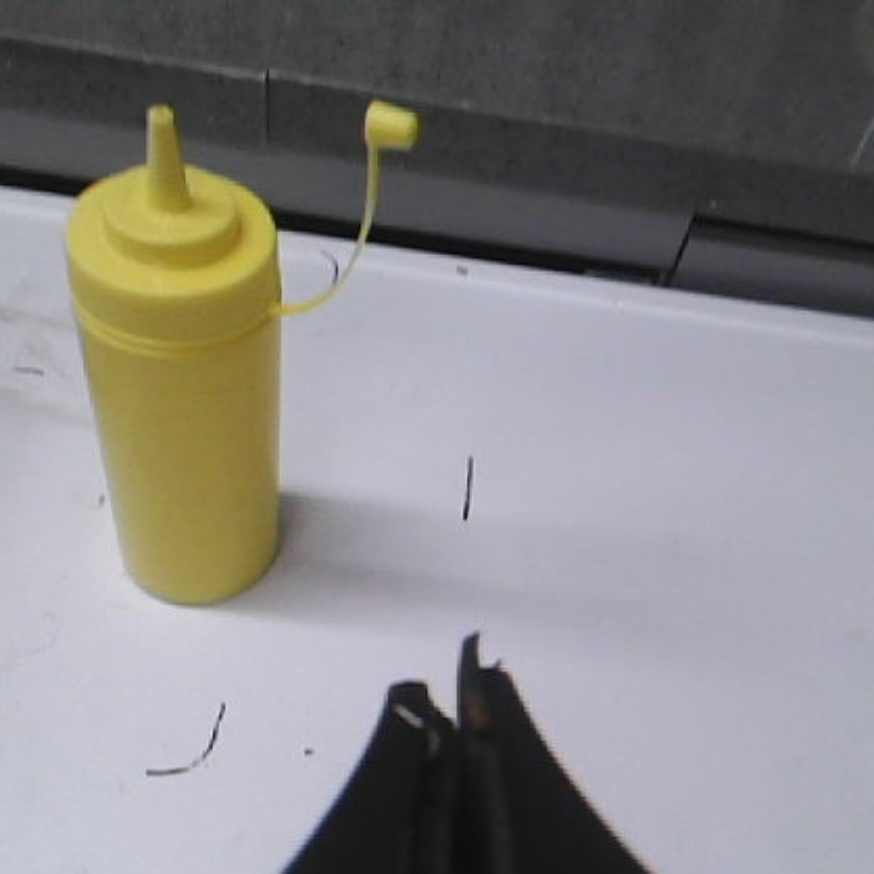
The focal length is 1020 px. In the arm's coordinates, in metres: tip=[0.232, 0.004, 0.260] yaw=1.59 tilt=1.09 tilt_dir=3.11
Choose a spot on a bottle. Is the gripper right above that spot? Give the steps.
Bottle: pixel (170, 245)
Going straight down, the gripper lands: below the picture
Error right in the picture ≈ -0.070 m
Error up in the picture ≈ 0.182 m
Picture right, in the arm's axes = (cos(yaw), sin(yaw)) = (cos(1.59), sin(1.59)) = (-0.019, 1.000)
Picture up, in the arm's axes = (-sin(yaw), cos(yaw)) = (-1.000, -0.019)
Move = error right × picture right + error up × picture up = -0.070 × (-0.019, 1.000) + 0.182 × (-1.000, -0.019) = (-0.181, -0.073) m
Target = tip + move = (0.232, 0.004) + (-0.181, -0.073) = (0.051, -0.069) m
Length of the move = √((-0.181)² + (-0.073)²) = 0.195 m
Lined up (within 0.02 m)? 0.195 ≥ 0.02, so no
